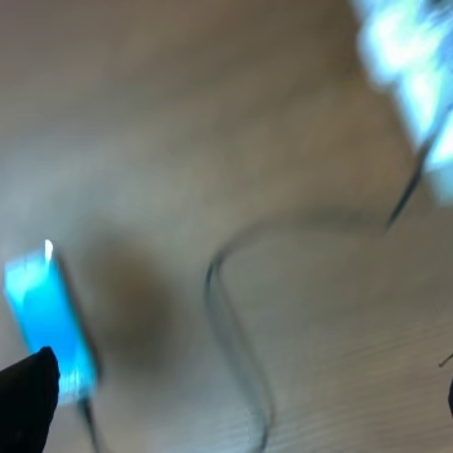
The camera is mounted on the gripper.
Q: If the gripper were to line up with the phone at (x=39, y=301), would it shift left or right?
A: The answer is left.
Q: how far forward along the gripper's axis is the phone at (x=39, y=301) relative to the finger tips
(in mm)
A: 273 millimetres in the pointing direction.
